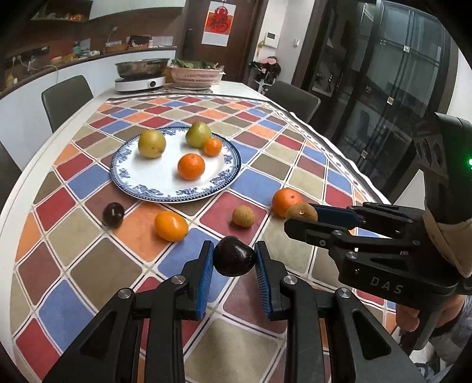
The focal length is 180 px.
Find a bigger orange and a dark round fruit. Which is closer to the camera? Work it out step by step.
Bigger orange: at (191, 166), depth ≈ 23.8 cm
Dark round fruit: at (233, 258), depth ≈ 10.8 cm
Compare the depths: 10.8 < 23.8
Answer: dark round fruit
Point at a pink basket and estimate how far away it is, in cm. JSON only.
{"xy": [185, 77], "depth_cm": 61.5}
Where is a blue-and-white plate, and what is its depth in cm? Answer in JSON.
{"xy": [155, 180], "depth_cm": 24.3}
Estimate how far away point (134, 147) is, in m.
0.285
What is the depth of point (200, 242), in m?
0.194
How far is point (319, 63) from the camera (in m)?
1.404
